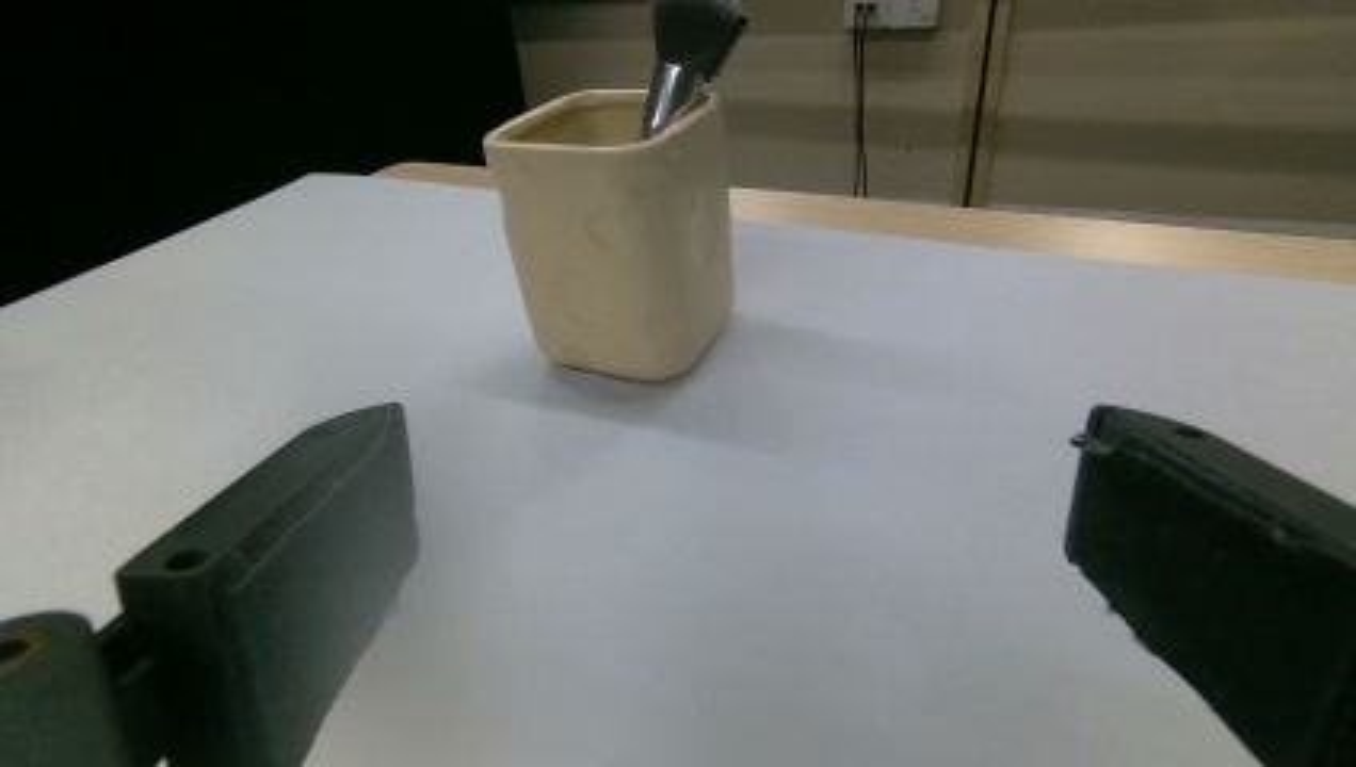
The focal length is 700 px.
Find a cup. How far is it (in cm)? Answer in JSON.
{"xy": [615, 234], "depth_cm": 26.4}
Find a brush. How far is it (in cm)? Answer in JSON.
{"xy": [689, 55], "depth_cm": 27.4}
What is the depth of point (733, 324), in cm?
34.7
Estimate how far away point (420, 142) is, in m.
1.321
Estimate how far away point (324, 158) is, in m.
1.197
